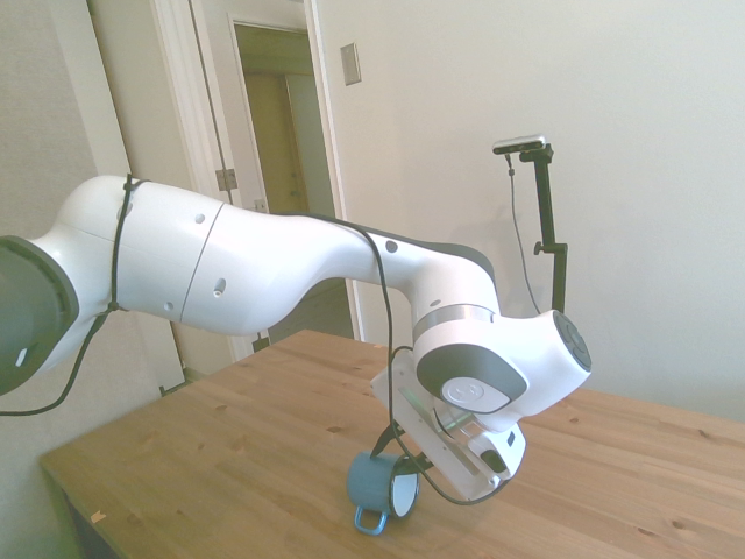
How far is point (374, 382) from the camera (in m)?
0.599
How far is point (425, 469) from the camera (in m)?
0.608
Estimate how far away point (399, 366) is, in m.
0.570
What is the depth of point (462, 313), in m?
0.441
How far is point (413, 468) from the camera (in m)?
0.619
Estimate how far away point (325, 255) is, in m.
0.427
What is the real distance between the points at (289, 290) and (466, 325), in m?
0.167
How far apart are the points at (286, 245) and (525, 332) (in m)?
0.237
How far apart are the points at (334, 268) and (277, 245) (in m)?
0.107
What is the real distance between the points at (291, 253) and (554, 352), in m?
0.259
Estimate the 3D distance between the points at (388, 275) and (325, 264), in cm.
9.0
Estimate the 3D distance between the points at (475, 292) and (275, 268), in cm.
20.7
